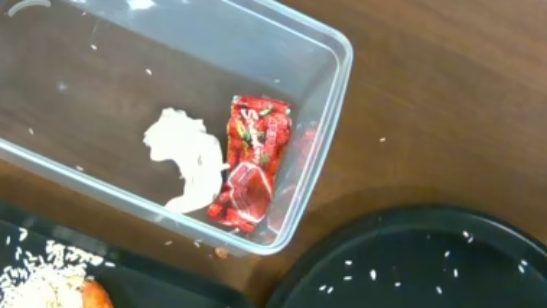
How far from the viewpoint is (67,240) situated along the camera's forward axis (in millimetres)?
362

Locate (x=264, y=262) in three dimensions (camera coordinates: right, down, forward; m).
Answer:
(-0.008, 0.094, 0.400)

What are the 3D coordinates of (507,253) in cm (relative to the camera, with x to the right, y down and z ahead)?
(21.9, 9.5, 45.4)

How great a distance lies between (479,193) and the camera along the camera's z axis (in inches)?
18.81

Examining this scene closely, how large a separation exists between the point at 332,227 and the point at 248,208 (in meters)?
0.085

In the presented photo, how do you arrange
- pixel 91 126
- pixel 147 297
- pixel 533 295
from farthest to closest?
pixel 533 295 > pixel 91 126 > pixel 147 297

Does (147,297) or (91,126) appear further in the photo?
(91,126)

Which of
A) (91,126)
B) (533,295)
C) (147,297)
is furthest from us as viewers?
(533,295)

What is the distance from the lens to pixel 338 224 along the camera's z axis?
1.405ft

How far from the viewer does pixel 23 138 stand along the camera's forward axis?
0.383 meters

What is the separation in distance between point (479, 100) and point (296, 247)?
26.2 centimetres

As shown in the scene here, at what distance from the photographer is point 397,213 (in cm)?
42.9

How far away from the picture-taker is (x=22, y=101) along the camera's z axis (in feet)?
1.293

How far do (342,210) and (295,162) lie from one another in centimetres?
8.9

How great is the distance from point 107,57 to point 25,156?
169 mm

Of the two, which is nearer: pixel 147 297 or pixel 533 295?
pixel 147 297

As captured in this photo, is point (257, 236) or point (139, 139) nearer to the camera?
point (257, 236)

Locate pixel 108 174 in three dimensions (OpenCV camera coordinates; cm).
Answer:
(-14.1, 1.7, 39.0)

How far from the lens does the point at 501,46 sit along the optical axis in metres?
0.552

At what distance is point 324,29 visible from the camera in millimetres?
371

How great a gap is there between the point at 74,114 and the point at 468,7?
44.1 centimetres

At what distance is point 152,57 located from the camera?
1.440 feet

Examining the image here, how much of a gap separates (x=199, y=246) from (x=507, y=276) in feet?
0.944
